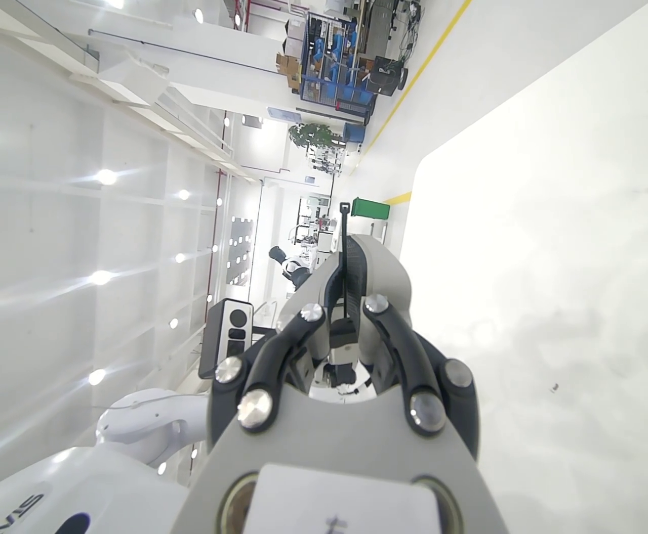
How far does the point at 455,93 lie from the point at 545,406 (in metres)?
2.19

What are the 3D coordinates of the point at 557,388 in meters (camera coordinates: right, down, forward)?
(0.218, 0.142, 0.230)

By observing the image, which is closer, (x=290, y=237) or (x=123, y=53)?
(x=123, y=53)

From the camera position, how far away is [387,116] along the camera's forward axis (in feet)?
11.55

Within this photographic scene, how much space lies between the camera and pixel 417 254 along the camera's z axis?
22.57 inches

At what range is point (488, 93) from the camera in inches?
55.59

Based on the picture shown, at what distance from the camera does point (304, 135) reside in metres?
5.17

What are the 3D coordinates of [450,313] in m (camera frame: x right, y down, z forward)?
(0.195, 0.117, 0.409)

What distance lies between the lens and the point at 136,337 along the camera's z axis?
4453mm

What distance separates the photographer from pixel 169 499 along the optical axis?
0.31 meters

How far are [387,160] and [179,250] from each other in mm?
5198

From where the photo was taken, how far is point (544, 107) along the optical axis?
29.4cm

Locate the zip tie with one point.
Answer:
(345, 229)

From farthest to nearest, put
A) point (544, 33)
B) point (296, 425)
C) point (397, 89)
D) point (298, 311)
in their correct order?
point (397, 89)
point (544, 33)
point (298, 311)
point (296, 425)

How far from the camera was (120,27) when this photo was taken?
3.67 meters

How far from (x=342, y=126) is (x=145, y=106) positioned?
11.533ft

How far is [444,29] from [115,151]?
5.11 m

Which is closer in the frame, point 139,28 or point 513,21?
point 513,21
